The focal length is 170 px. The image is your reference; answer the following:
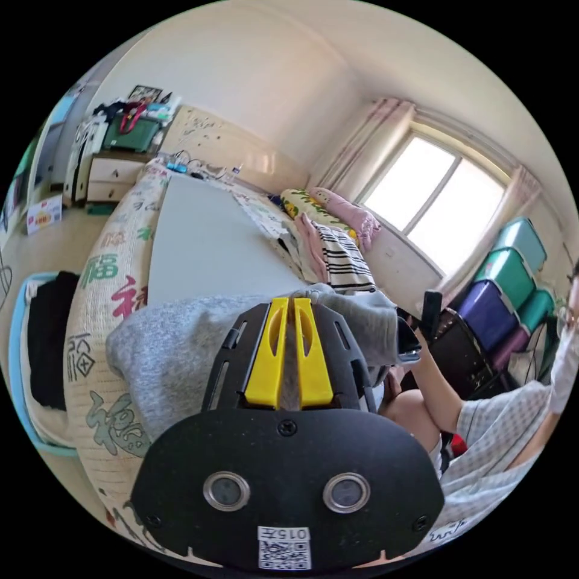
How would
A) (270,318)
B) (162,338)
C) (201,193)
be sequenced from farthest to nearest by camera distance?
1. (201,193)
2. (162,338)
3. (270,318)

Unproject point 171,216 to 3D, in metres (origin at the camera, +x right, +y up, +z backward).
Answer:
(-0.425, 0.278, -0.471)

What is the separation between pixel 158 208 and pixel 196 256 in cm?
37.2

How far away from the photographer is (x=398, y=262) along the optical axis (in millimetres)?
1690

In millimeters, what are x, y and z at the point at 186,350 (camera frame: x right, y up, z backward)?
(-133, -71, -184)

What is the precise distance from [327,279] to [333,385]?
24.72 inches

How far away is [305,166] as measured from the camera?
221.6cm

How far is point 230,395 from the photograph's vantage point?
6.0 centimetres

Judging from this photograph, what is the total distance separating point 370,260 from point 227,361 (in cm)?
212.1

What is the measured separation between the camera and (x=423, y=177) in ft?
4.916

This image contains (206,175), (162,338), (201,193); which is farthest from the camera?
(206,175)

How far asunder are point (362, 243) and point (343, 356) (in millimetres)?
1914

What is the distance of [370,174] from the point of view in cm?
181.9

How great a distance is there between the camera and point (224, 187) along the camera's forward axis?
1.257 meters

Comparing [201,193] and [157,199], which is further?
[201,193]

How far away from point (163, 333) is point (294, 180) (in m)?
2.824

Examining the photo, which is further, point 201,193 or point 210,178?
point 210,178

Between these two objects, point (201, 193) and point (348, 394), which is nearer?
point (348, 394)

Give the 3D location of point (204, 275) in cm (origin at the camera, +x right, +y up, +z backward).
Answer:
(-20.4, 4.5, -36.6)

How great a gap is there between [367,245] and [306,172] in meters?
1.628

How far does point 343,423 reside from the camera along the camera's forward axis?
0.046 metres

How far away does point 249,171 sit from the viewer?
1.838 metres

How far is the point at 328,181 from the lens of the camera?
6.831 ft
